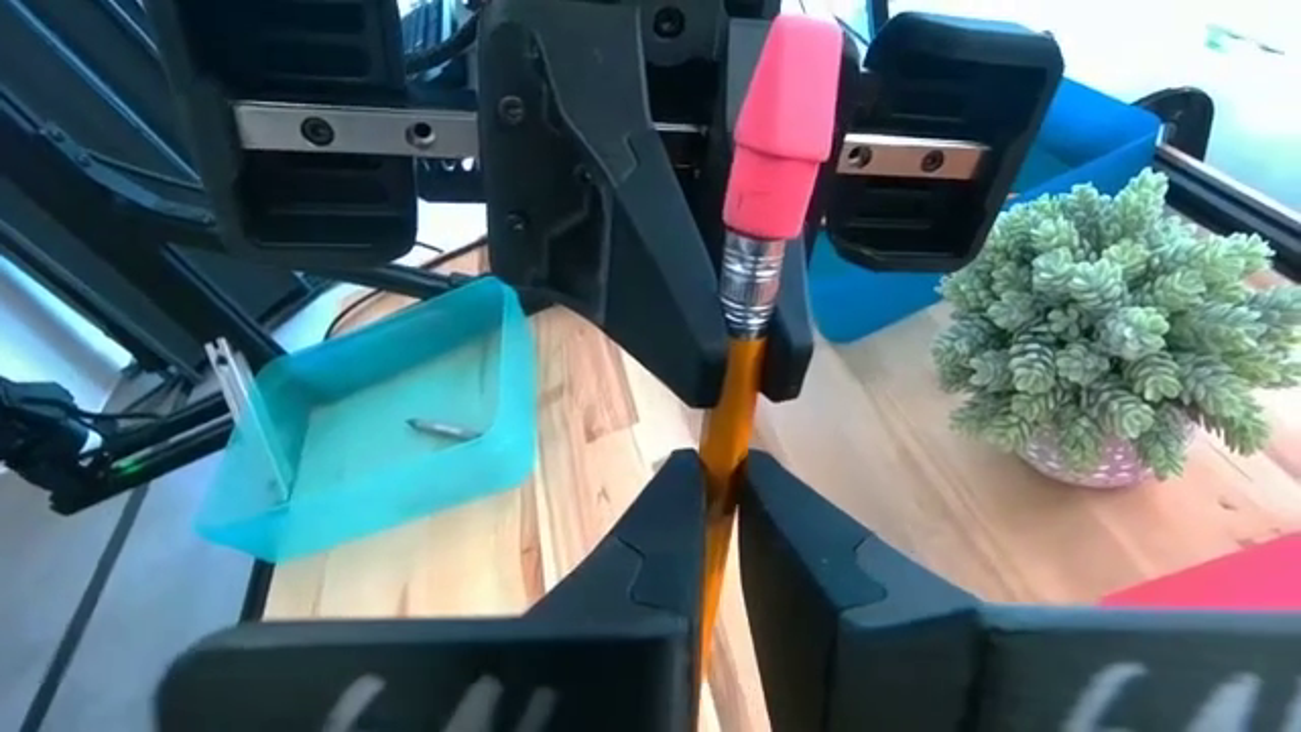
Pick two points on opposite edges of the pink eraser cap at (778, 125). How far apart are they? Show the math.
True size ≈ 1.2 cm
Edges: (739, 118), (831, 136)
Size in pixels = √((831 - 739)² + (136 - 118)²) = 94 px
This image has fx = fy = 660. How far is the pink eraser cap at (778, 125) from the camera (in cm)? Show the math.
Depth = focal length · true size / size in pixels = 660 · 1.2 / 94 = 8.4 cm
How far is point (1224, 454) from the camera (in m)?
0.34
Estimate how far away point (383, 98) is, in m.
0.13
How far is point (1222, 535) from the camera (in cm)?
31.7
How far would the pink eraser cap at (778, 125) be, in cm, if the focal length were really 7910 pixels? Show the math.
Depth = focal length · true size / size in pixels = 7910 · 1.2 / 94 = 101.0 cm
